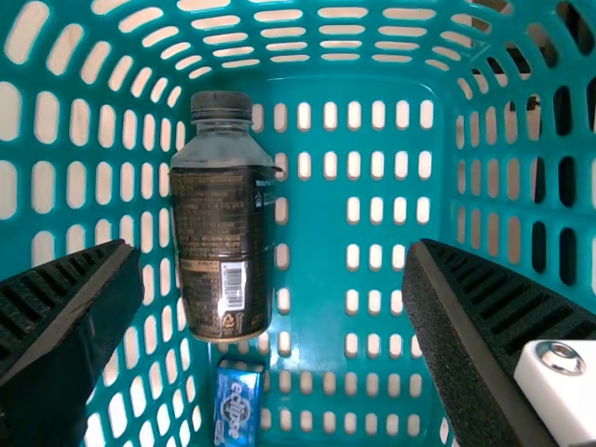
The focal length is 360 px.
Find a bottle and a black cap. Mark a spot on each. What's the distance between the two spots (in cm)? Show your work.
Bottle: at (222, 174), depth ≈ 22.2 cm
Black cap: at (216, 104), depth ≈ 22.9 cm
Offset across the image ≈ 4.5 cm
Depth offset = 22.9 - 22.2 = 0.7 cm
Distance = sqrt(offset across the image^2 + depth offset^2) = sqrt(4.5^2 + 0.7^2) = 4.6 cm
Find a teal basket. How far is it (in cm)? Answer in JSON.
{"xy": [414, 118], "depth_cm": 27.3}
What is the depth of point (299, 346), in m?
0.306
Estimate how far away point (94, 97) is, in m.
0.183
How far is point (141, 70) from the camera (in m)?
0.208
